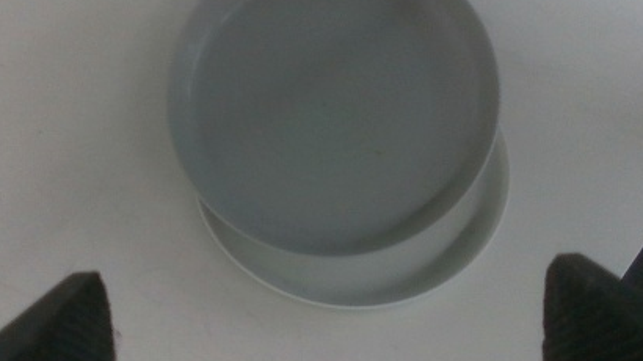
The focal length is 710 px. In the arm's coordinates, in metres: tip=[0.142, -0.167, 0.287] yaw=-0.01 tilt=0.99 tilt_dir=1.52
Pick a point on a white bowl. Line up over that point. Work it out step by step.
White bowl: pixel (438, 273)
Where the gripper would land: below the picture
Error right in the picture: about 0.077 m
Error up in the picture: about 0.118 m
Picture right, in the arm's axes = (cos(yaw), sin(yaw)) = (cos(-0.01), sin(-0.01)) = (1.000, -0.010)
Picture up, in the arm's axes = (-sin(yaw), cos(yaw)) = (0.010, 1.000)
Move = error right * picture right + error up * picture up = 0.077 * (1.000, -0.010) + 0.118 * (0.010, 1.000) = (0.078, 0.117) m
New position = tip + move = (0.142, -0.167) + (0.078, 0.117) = (0.220, -0.050) m
Distance to move = sqrt(0.078^2 + 0.117^2) = 0.141 m
Lined up before moving (within 0.02 m)? 0.141 >= 0.02, so no
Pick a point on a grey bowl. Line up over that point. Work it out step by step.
Grey bowl: pixel (334, 94)
Where the gripper would land: below the picture
Error right in the picture: about 0.023 m
Error up in the picture: about 0.219 m
Picture right, in the arm's axes = (cos(yaw), sin(yaw)) = (cos(-0.01), sin(-0.01)) = (1.000, -0.010)
Picture up, in the arm's axes = (-sin(yaw), cos(yaw)) = (0.010, 1.000)
Move = error right * picture right + error up * picture up = 0.023 * (1.000, -0.010) + 0.219 * (0.010, 1.000) = (0.025, 0.219) m
New position = tip + move = (0.142, -0.167) + (0.025, 0.219) = (0.167, 0.052) m
Distance to move = sqrt(0.025^2 + 0.219^2) = 0.220 m
Lined up before moving (within 0.02 m)? 0.220 >= 0.02, so no
